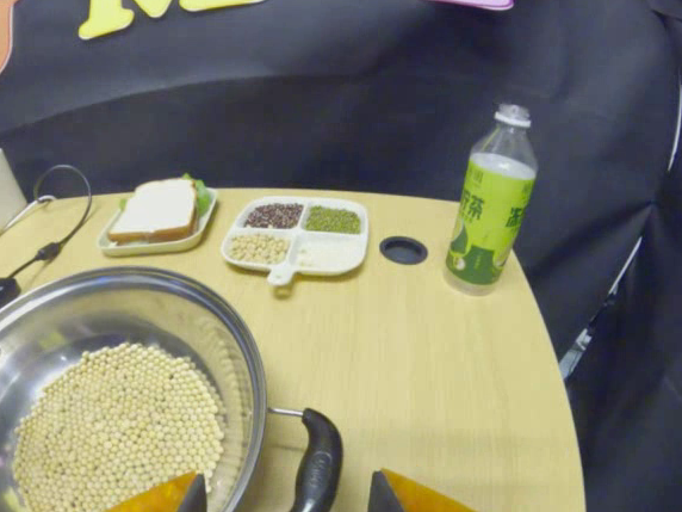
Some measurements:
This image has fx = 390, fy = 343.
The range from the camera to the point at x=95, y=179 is 69 cm.
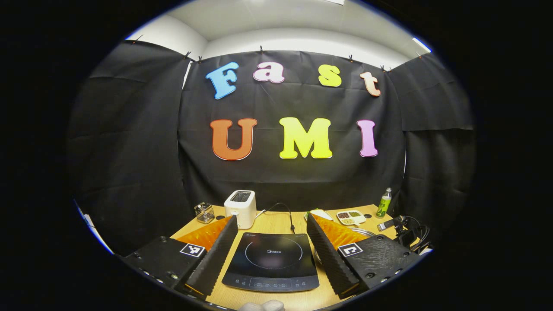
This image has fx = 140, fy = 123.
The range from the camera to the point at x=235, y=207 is 55 cm.
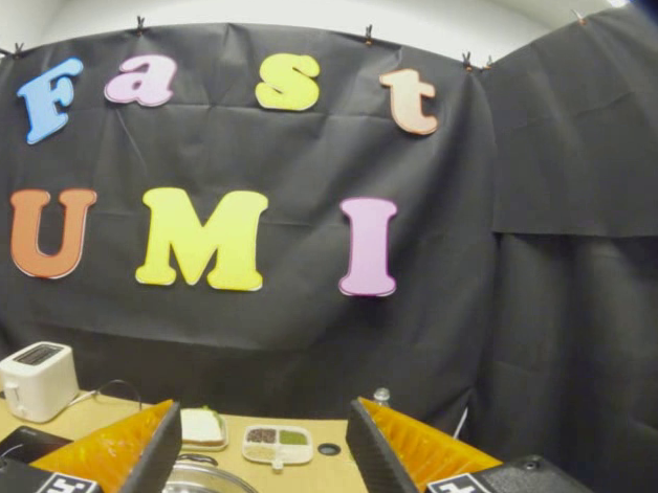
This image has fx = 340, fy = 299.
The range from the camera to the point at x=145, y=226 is 87 cm.
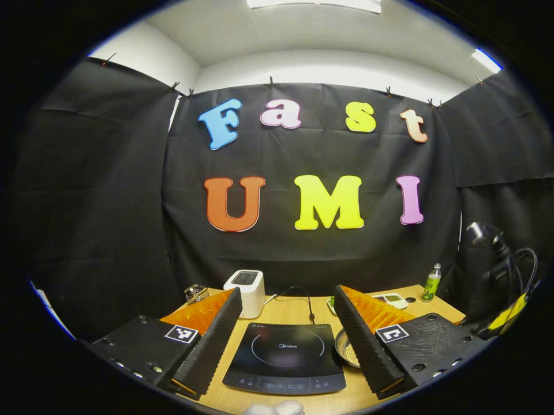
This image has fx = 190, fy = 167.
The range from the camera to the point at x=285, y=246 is 87 cm.
